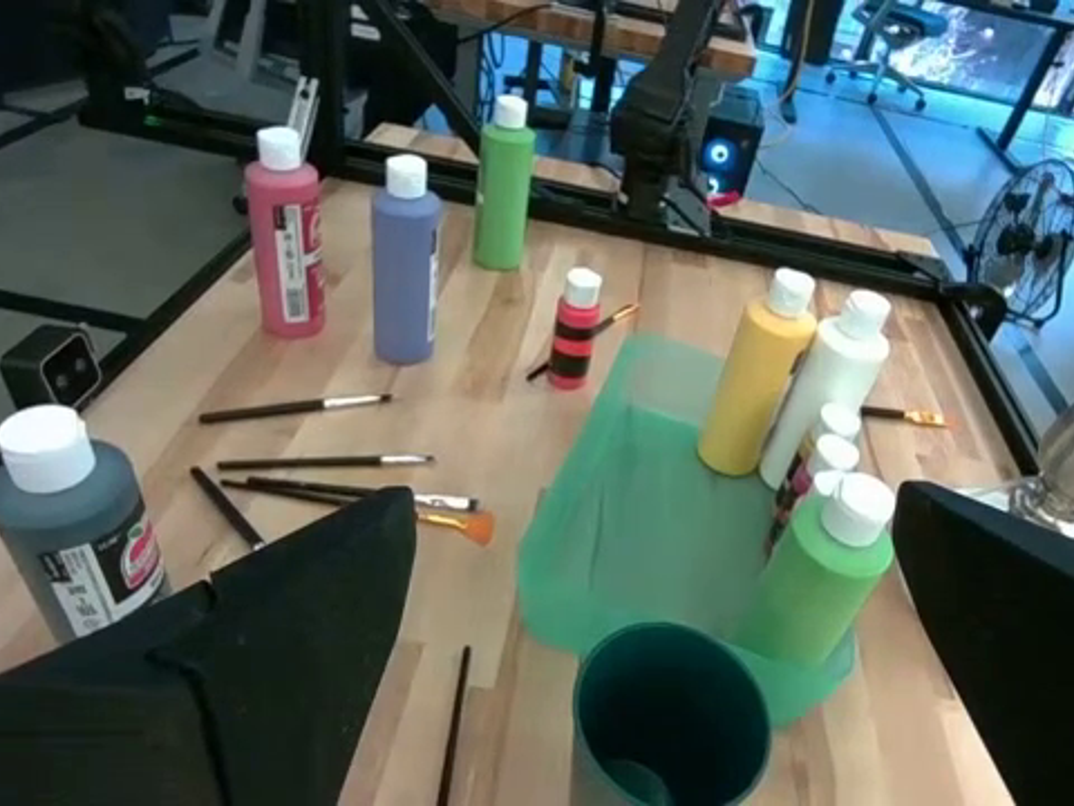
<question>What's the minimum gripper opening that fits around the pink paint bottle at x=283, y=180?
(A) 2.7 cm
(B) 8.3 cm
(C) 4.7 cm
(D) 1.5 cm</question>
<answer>C</answer>
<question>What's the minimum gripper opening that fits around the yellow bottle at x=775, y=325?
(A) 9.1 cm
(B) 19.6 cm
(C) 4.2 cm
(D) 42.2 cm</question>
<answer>C</answer>
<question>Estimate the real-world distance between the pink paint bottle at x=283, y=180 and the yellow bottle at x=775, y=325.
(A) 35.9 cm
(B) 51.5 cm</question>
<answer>A</answer>
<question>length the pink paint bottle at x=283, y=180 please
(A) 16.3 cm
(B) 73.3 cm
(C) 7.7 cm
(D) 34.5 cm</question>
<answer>A</answer>
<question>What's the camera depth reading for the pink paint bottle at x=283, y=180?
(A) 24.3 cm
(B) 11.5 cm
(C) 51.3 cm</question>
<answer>C</answer>
